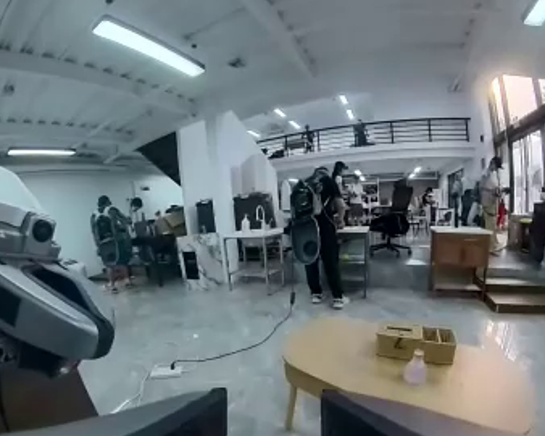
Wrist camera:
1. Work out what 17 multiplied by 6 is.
17 multiplied by 6 is 102.
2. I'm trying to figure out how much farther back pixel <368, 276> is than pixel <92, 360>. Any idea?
Pixel <368, 276> is farther from the camera than pixel <92, 360> by 1.47 m.
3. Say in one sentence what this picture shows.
A wide view of a bright, busy indoor workspace with a light wooden table in front, people standing at workstations, and a railed upper level behind.
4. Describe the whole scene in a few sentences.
The photo shows a large white room with a shiny grey floor, ceiling lights and tall windows on the right. A rounded wooden table in the foreground holds a brown compartmented box and a small translucent object, while a grey and white machine stands at the left edge. Further back, people in dark clothes with large packs on their backs stand near work tables, below a balcony with a black railing.
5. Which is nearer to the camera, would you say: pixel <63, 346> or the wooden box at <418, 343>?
Between the wooden box at <418, 343> and pixel <63, 346>, the nearer to the camera turns out to be pixel <63, 346>.
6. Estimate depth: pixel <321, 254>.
Along the camera's viewing axis, pixel <321, 254> is 2.73 m out.
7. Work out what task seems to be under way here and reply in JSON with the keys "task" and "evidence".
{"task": "unclear; possibly handling the items on the wooden table", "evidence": "two dark gripper-like parts at the bottom edge face a table holding a box and a small translucent bottle-like object, but nothing is visibly being held"}
